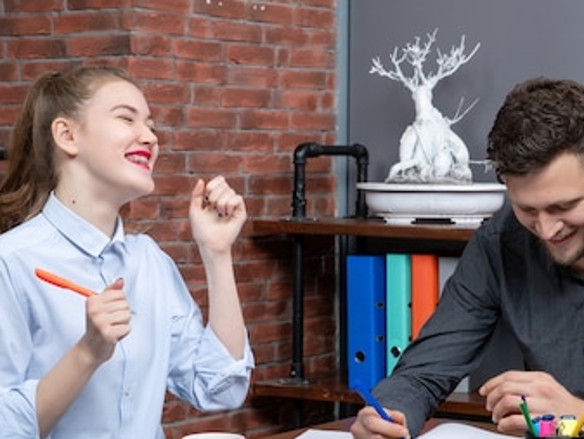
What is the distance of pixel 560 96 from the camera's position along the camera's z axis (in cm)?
224

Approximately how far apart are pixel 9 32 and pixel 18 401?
78.8 inches

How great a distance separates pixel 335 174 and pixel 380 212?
46 cm

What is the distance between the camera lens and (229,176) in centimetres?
387

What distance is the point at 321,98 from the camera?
419cm

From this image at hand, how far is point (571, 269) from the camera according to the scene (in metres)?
2.38

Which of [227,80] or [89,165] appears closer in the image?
[89,165]

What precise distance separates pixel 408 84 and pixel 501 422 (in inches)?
79.9

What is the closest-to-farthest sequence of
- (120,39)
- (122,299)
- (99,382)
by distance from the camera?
(122,299), (99,382), (120,39)

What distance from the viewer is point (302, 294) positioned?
13.0 ft

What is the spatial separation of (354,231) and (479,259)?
124 centimetres

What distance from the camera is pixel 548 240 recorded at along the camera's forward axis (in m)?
2.24

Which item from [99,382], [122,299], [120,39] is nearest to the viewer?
[122,299]

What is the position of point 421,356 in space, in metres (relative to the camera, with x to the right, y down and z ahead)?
(0.22, 0.24, 2.45)

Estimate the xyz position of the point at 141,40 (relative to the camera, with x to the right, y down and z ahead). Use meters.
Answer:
(-0.38, -0.45, 3.61)

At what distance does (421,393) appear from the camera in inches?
93.6

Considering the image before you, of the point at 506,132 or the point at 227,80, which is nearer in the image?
the point at 506,132

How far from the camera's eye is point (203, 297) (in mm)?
3782

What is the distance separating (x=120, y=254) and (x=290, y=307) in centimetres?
180

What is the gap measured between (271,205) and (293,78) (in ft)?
1.22

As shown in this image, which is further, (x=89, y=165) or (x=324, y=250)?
(x=324, y=250)

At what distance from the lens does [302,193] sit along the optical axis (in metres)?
3.91

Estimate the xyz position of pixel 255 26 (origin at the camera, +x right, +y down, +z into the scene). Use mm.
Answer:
(-100, -527, 3935)
